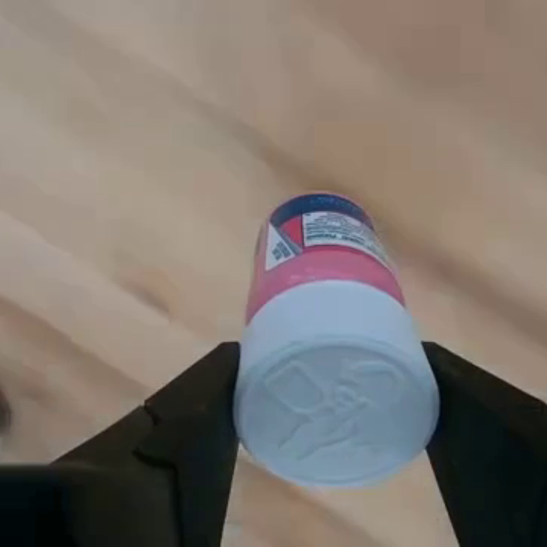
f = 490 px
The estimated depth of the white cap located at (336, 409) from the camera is 8.7 centimetres.
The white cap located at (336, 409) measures 3.5 centimetres across.
